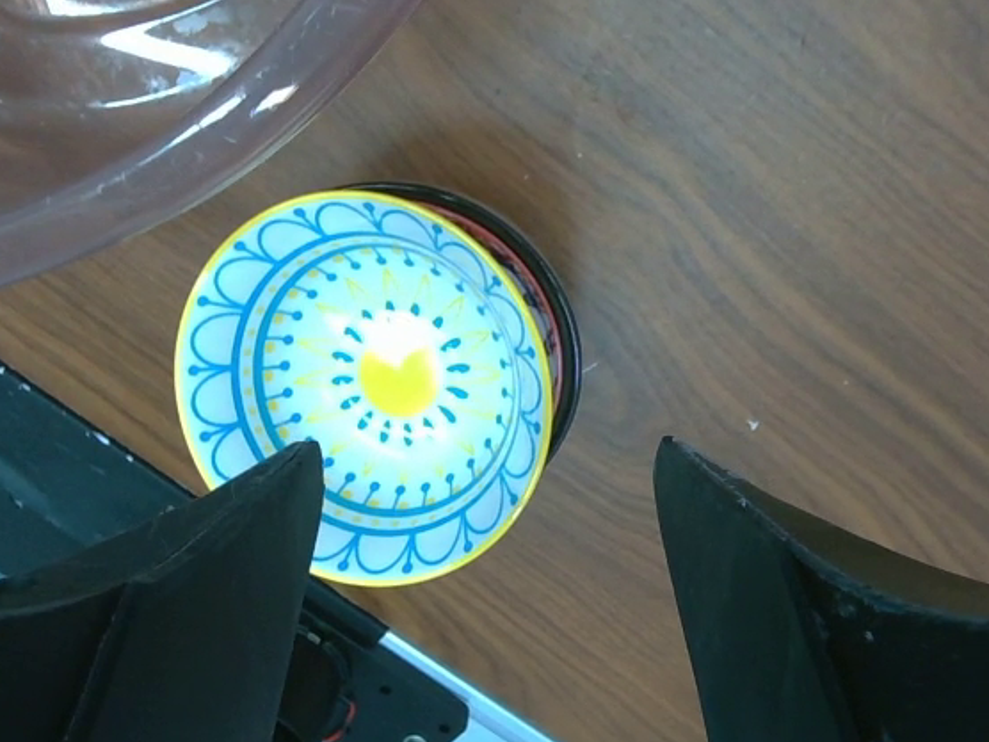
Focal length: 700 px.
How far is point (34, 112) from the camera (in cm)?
28.8
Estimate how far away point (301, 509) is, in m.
0.131
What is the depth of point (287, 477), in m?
0.122
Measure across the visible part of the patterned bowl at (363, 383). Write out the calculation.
Actual size ~ 12.1 cm
Edge pixels: (217, 254), (518, 513)
Apparent size = sqrt((518 - 217)**2 + (513 - 254)**2) = 397 px
